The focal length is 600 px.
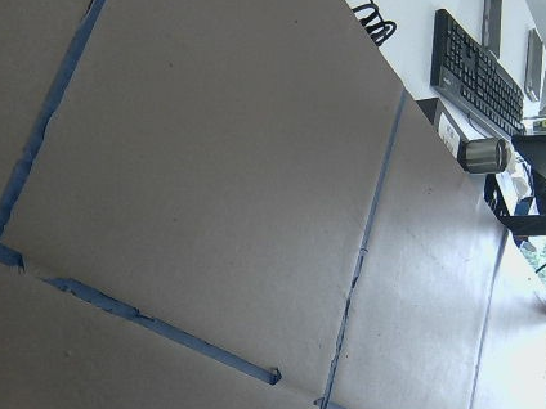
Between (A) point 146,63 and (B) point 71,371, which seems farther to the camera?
(A) point 146,63

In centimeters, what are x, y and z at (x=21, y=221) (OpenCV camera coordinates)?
(-15.5, 1.1, 35.9)

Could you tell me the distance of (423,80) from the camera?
40.48 inches

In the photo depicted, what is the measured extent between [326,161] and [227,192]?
0.153m

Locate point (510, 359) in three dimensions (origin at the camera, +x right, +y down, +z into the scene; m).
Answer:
(0.415, 0.272, 1.059)

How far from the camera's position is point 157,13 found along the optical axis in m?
0.450

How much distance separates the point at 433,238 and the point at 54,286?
0.567 metres

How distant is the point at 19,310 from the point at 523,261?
0.982 m

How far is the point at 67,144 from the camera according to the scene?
38.7 cm

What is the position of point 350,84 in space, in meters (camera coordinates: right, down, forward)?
(0.084, -0.130, 0.661)

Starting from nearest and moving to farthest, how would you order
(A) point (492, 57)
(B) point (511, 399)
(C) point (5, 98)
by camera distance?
(C) point (5, 98) → (B) point (511, 399) → (A) point (492, 57)

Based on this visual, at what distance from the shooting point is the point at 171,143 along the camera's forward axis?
17.99 inches

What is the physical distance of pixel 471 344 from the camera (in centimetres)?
92.3

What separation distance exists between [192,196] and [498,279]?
2.336 feet

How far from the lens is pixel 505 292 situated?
103.9 cm

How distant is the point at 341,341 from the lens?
0.638 m

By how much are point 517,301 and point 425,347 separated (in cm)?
37.3

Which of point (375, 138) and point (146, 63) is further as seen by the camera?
point (375, 138)

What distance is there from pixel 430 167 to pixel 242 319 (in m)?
0.409

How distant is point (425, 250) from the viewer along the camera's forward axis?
0.799 metres

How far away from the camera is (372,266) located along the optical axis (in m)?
0.690

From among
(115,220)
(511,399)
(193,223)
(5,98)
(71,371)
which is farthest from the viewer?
(511,399)

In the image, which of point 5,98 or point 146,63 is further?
point 146,63
